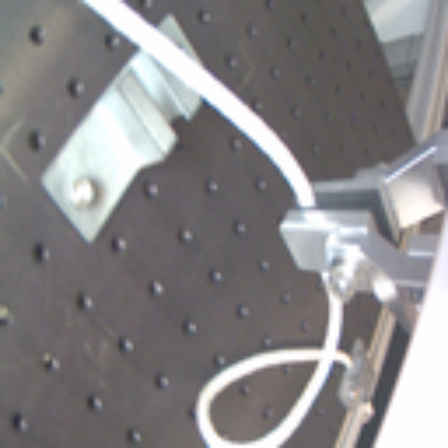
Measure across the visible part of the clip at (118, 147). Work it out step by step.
Real span ≈ 3.2 cm
Opposite edges: (85, 119), (146, 171)
Span in the image = √((146 − 85)² + (171 − 119)²) = 80 px
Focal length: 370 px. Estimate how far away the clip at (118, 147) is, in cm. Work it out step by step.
Depth = focal length × real span ÷ span in the image = 370 × 3.2 ÷ 80 = 14.8 cm
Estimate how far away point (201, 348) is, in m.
0.187
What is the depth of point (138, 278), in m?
0.166
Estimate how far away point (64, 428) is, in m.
0.144
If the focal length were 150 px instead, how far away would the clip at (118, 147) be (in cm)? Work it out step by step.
Depth = focal length × real span ÷ span in the image = 150 × 3.2 ÷ 80 = 6.0 cm
